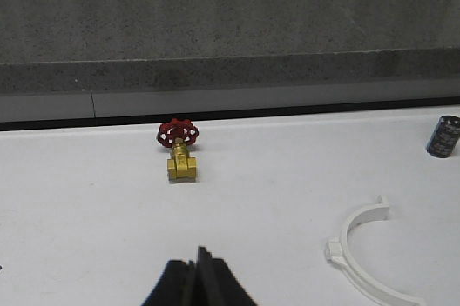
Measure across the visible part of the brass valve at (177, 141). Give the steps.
True span ≈ 7.2 cm
Edges: (177, 120), (177, 178)
Span in pixels = 178 - 120 = 58 px
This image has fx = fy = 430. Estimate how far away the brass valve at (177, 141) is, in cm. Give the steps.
Distance from the camera = focal length × true span / span in pixels = 430 × 7.2 / 58 = 53.4 cm
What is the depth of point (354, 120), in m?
0.596
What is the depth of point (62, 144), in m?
0.555
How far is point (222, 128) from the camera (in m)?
0.586
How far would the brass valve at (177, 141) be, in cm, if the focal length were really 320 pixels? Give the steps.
Distance from the camera = focal length × true span / span in pixels = 320 × 7.2 / 58 = 39.7 cm
